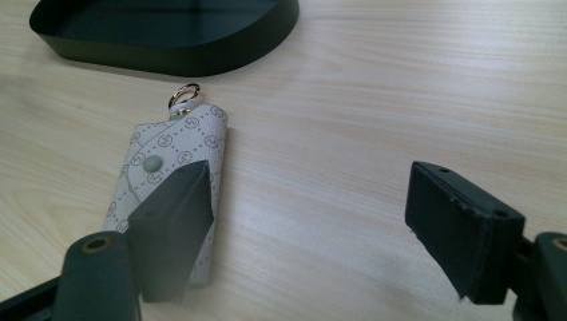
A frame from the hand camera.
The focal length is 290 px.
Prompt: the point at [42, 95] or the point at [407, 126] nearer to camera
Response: The point at [407, 126].

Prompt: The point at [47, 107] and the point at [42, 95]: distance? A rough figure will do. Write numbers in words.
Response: One inch.

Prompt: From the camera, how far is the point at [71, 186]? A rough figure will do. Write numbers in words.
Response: Eight inches.

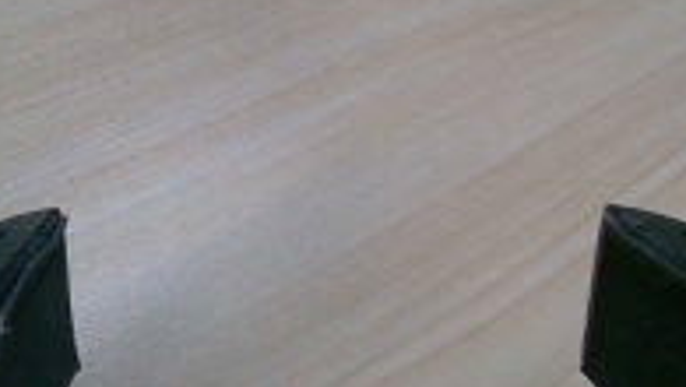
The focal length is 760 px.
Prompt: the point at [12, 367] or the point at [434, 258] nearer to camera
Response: The point at [12, 367].

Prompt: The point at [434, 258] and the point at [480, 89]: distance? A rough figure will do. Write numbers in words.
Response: Two inches.

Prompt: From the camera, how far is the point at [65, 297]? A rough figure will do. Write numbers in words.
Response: Four inches.

